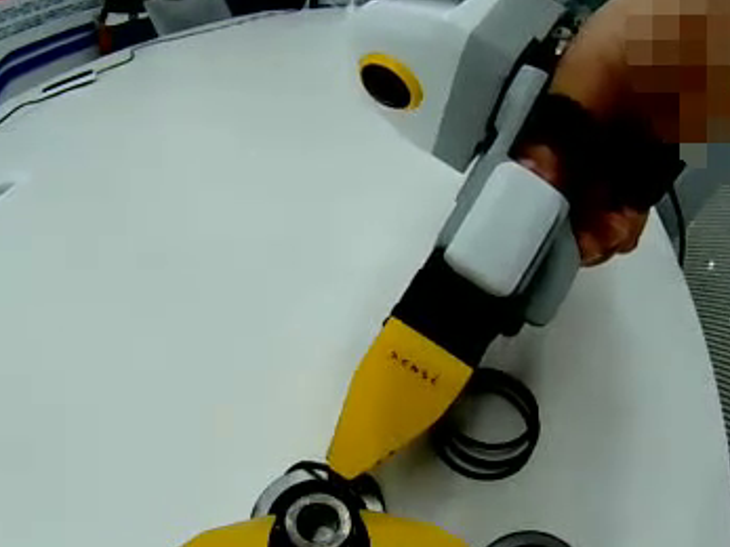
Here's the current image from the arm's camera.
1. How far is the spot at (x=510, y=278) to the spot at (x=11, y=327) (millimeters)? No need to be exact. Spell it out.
two hundred fifty-two millimetres
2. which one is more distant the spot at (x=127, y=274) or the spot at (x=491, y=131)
the spot at (x=127, y=274)
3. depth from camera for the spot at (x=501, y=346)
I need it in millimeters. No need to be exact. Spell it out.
one hundred ninety-eight millimetres
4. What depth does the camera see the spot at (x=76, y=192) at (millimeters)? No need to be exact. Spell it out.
three hundred sixteen millimetres
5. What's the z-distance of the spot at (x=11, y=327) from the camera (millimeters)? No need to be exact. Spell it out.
one hundred ninety-four millimetres
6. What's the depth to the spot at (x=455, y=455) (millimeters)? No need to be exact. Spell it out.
one hundred fifty-two millimetres
